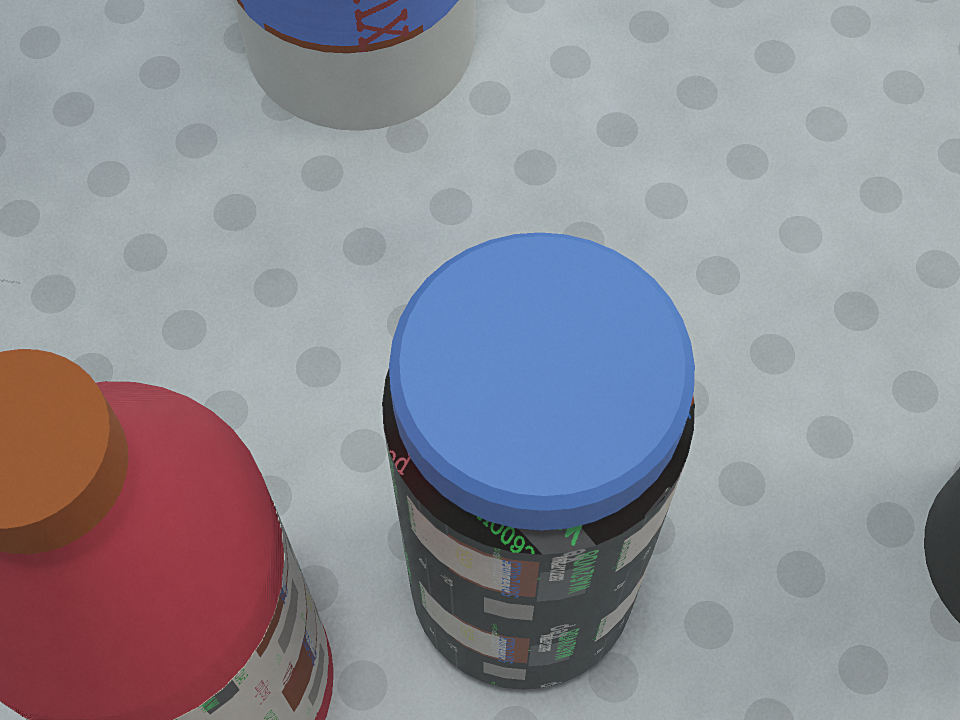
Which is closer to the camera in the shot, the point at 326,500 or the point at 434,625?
the point at 434,625

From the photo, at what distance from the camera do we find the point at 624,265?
266 mm

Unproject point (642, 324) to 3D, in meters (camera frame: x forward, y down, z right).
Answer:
(0.261, -0.007, 0.030)

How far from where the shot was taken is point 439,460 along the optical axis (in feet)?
0.821

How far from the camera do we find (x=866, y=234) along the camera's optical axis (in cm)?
43.5

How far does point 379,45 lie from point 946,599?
0.223m

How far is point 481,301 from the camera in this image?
0.263m

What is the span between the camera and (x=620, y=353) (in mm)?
258

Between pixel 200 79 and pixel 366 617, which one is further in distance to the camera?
pixel 200 79

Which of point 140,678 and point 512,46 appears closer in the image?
point 140,678

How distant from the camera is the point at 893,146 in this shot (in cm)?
44.9

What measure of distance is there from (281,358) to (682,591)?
134 millimetres

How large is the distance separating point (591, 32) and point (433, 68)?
0.062 meters

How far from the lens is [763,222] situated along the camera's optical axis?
437 millimetres

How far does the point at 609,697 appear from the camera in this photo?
0.376 metres

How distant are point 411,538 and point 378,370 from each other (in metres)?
0.120

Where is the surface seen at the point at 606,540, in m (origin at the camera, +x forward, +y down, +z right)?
(0.264, 0.034, 0.024)
